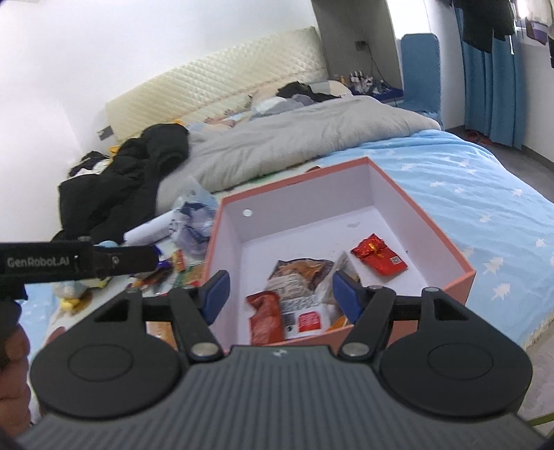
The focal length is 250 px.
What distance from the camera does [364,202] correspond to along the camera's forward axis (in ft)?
1.723

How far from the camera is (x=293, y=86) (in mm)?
1534

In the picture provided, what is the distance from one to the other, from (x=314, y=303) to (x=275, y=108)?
3.707 ft

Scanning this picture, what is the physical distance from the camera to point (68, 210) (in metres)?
0.666

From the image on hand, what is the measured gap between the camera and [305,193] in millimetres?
508

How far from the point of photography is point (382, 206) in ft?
1.564

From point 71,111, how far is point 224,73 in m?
1.490

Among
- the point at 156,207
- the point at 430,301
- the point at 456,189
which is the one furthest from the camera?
the point at 156,207

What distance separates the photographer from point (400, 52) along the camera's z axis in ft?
4.575

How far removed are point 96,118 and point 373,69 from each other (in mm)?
2401

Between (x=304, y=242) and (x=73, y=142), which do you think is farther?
(x=73, y=142)

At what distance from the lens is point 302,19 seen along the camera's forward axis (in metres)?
1.623

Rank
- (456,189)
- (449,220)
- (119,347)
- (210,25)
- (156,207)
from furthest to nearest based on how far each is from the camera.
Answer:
(210,25), (156,207), (456,189), (449,220), (119,347)

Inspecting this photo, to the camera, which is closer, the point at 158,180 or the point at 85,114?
the point at 158,180

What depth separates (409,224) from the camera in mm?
355

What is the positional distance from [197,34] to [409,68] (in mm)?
1596

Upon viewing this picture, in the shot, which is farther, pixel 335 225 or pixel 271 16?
pixel 271 16

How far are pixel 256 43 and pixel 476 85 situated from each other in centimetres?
185.7

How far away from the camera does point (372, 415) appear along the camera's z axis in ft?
0.115

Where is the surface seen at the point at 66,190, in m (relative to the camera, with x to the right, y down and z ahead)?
(-0.772, -0.088, 0.682)

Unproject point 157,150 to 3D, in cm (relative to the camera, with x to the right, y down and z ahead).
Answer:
(-42.5, -22.0, 79.5)

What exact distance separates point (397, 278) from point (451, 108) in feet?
7.044

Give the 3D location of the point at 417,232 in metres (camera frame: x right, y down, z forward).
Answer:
(0.197, 0.025, 0.333)
